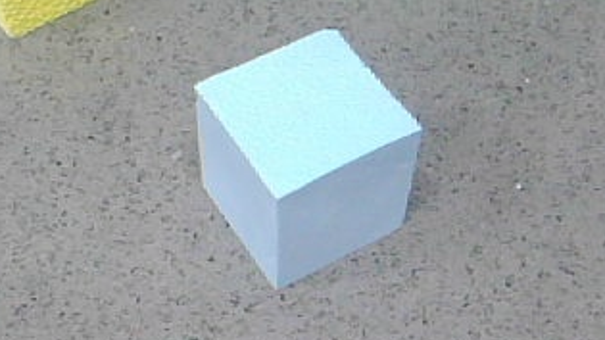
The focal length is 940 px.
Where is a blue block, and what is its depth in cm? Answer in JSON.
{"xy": [308, 148], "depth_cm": 32.0}
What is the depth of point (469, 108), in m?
0.412
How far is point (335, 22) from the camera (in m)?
0.440
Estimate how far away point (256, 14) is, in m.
0.441
